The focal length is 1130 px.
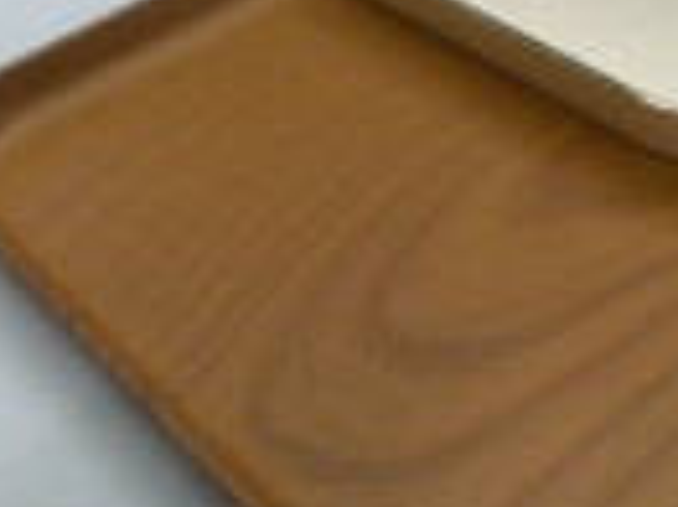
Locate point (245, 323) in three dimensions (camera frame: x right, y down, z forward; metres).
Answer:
(-0.018, 0.014, 0.224)

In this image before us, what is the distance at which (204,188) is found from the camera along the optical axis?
254 millimetres

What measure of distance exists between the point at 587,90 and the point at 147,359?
0.374ft

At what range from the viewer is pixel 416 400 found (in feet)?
0.68

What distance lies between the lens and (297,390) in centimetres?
21.1

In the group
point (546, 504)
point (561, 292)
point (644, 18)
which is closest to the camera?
point (546, 504)

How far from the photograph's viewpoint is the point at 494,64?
276mm

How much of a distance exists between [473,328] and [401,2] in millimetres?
107

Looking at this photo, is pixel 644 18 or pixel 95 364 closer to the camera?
pixel 95 364

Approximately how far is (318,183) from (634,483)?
100mm

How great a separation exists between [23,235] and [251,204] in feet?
0.17

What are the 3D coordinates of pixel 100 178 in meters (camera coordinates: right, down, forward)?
(-0.054, -0.017, 0.260)

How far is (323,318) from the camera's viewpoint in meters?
0.22

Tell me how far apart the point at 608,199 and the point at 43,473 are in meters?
0.13

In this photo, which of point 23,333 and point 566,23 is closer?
point 23,333

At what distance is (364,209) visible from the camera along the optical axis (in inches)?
9.65

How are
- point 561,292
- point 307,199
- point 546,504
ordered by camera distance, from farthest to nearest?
point 307,199
point 561,292
point 546,504

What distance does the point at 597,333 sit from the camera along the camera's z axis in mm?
215

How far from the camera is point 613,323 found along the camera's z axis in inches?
8.51

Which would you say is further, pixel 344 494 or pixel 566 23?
pixel 566 23

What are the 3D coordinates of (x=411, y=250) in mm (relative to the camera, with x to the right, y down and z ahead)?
(15, 0, 235)

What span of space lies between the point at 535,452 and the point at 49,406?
93 mm

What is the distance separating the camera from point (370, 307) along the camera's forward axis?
0.22 m
